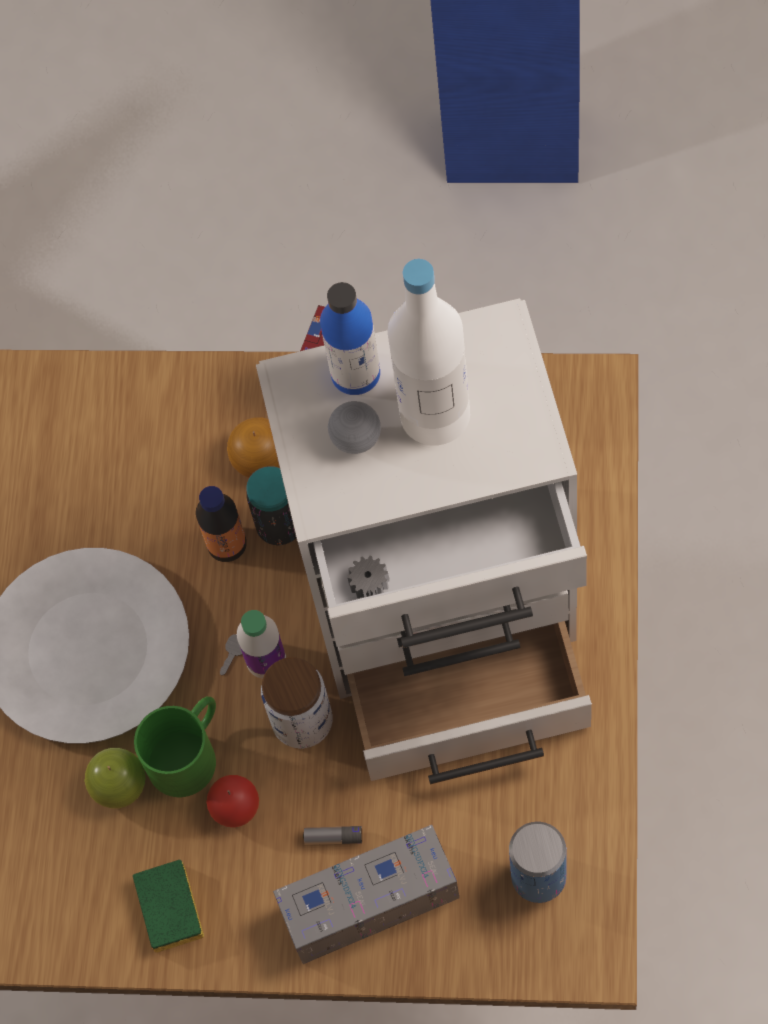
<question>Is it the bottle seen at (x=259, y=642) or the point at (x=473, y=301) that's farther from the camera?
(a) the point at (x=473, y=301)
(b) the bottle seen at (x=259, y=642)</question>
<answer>(a)</answer>
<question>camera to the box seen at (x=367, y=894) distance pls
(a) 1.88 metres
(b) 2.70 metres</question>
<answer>(b)</answer>
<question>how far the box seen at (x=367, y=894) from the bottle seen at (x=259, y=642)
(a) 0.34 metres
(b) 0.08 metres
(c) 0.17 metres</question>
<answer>(a)</answer>
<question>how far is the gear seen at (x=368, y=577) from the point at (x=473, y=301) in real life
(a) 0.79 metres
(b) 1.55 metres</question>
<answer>(b)</answer>
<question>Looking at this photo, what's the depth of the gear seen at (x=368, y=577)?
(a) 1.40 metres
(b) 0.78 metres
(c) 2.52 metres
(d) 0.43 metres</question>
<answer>(c)</answer>
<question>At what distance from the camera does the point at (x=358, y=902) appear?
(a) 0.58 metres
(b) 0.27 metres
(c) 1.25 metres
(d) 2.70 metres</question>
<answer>(d)</answer>
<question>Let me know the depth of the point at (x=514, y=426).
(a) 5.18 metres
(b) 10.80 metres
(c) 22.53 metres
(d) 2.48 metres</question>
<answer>(d)</answer>
